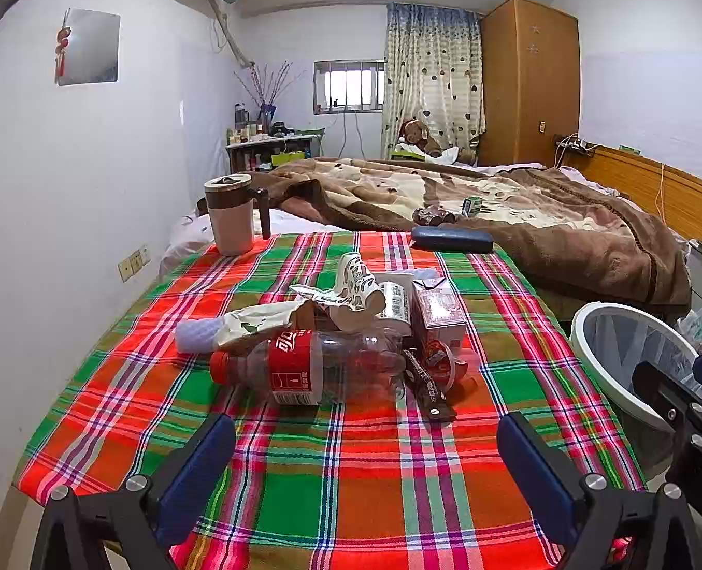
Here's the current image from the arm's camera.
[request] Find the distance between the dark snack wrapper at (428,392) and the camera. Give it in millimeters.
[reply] 232 mm.
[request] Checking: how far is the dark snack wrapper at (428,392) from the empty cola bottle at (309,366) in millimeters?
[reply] 95 mm.
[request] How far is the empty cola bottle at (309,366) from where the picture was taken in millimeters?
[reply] 214 mm.
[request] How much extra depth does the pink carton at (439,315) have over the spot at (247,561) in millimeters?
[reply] 139 mm.
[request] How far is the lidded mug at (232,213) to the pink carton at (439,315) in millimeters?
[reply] 397 mm.
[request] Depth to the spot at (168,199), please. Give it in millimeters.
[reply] 1563 mm.
